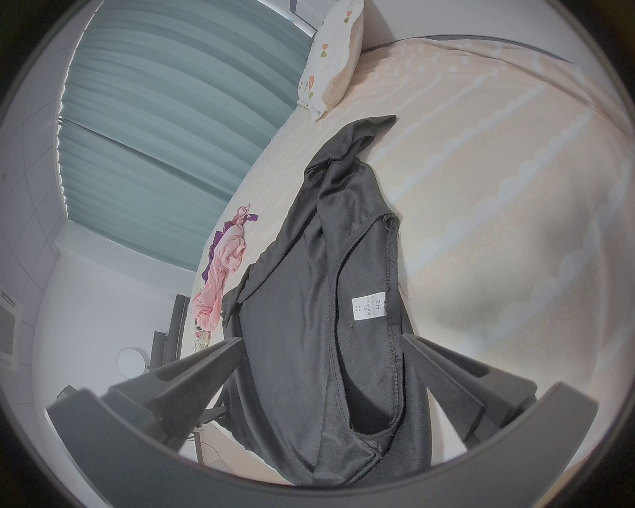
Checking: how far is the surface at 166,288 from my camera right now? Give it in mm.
Estimated at 2110 mm.

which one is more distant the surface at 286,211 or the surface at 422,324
The surface at 286,211 is more distant.

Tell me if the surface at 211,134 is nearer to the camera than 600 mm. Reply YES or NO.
NO

